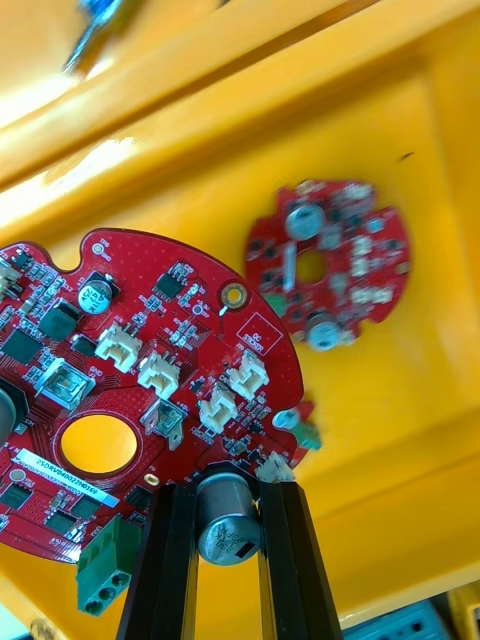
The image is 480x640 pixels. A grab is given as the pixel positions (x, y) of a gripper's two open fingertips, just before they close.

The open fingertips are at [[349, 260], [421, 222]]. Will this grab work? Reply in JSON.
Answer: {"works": false, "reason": "misses"}

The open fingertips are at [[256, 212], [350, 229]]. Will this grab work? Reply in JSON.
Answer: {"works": true}

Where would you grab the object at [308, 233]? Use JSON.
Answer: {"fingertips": [[270, 238], [339, 200]]}

